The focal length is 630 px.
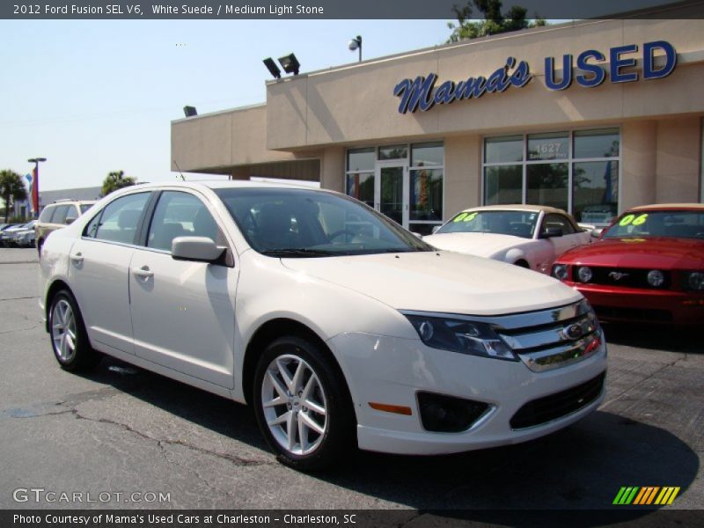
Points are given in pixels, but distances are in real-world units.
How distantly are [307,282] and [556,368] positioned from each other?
135cm

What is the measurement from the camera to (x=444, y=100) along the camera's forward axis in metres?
15.2

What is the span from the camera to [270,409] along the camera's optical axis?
3.51m

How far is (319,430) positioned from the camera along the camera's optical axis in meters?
3.24

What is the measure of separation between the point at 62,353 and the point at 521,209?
645cm

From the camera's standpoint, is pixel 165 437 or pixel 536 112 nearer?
pixel 165 437

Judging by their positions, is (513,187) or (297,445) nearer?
(297,445)

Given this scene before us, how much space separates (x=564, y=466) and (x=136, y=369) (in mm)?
3793

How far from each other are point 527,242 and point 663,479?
17.1 feet

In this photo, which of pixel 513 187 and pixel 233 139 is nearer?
pixel 513 187

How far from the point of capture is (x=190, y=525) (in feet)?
9.30

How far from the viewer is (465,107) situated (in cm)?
1506

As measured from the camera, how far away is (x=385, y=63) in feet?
54.2

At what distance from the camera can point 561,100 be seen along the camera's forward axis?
13539mm

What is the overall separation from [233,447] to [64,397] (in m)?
1.80

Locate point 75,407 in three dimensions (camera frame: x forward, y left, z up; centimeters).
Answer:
(452, 198, -103)

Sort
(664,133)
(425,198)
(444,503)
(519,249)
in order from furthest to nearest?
(425,198)
(664,133)
(519,249)
(444,503)

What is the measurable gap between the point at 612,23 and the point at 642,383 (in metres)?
10.1

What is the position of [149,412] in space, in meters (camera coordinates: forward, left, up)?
(4.41, 1.42, -1.04)

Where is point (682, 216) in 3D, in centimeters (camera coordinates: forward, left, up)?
(759, -398, 57)

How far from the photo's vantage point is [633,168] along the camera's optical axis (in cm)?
1320

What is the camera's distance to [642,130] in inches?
516

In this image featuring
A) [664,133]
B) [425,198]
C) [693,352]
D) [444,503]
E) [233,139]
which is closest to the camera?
[444,503]
